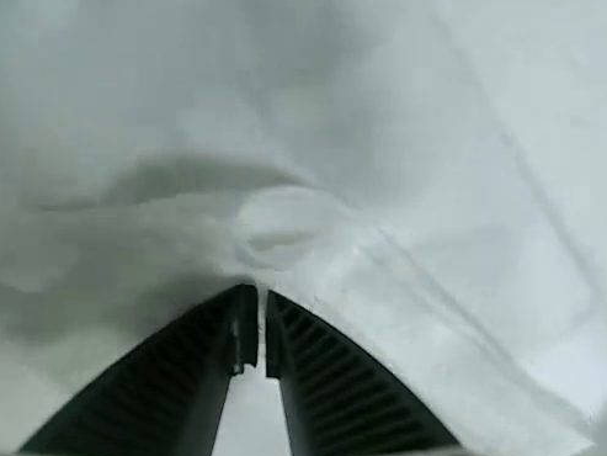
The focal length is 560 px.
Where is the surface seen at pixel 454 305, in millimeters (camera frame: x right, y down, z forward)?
(38, 19, 143)

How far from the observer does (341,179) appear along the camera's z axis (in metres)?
0.131

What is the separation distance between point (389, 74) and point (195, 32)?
1.71 inches

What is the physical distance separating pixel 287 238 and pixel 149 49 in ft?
0.174

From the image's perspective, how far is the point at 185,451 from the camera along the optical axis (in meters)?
0.089

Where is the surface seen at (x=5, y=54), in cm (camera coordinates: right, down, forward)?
(-6.5, -3.8, 11.9)

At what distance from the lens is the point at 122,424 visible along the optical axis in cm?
8.7

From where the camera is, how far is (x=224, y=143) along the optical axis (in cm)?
12.6

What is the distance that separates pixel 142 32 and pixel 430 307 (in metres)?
0.094

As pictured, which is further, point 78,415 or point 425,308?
point 425,308

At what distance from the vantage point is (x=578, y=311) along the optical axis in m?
0.148

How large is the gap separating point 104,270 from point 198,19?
2.52 inches

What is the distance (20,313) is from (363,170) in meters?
0.093

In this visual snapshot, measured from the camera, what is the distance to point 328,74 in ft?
0.404

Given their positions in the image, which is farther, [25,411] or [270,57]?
[25,411]

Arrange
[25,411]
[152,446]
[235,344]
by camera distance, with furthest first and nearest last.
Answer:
[25,411], [235,344], [152,446]

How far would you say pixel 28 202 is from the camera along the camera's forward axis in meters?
0.130

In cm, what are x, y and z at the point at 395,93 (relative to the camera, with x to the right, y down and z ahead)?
(2.0, -3.0, 12.6)

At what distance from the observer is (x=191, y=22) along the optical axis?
0.388 feet

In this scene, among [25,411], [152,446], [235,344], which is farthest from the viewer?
[25,411]

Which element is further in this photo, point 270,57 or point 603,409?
point 603,409

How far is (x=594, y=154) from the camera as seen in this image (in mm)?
134

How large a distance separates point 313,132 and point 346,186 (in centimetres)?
1.5
